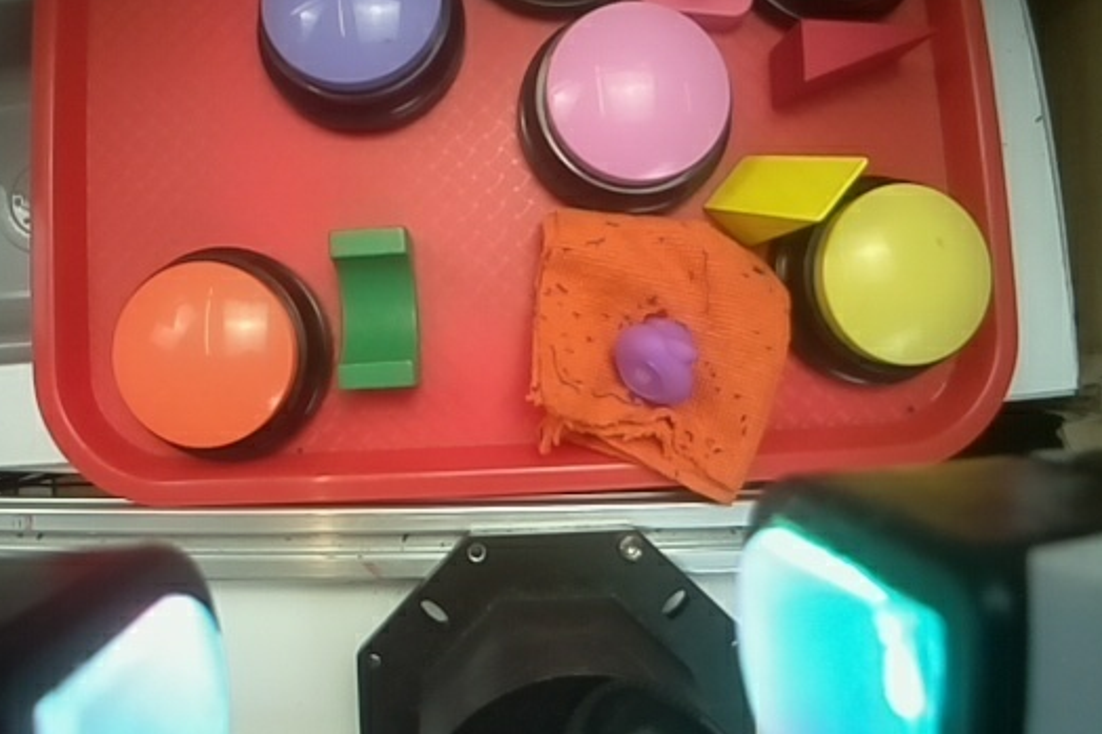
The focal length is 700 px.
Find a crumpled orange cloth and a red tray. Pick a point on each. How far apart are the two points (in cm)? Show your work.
Crumpled orange cloth: pixel (713, 299), depth ≈ 26.6 cm
Red tray: pixel (148, 141), depth ≈ 29.1 cm
Difference in the image plane ≈ 24.3 cm
Depth difference = 29.1 - 26.6 = 2.5 cm
Total distance = sqrt(difference in the image plane^2 + depth difference^2) = sqrt(24.3^2 + 2.5^2) = 24.4 cm
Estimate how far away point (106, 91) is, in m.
0.292
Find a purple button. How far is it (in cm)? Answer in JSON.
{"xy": [358, 3], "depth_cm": 26.1}
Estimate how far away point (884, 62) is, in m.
0.289
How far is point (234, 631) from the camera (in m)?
0.284
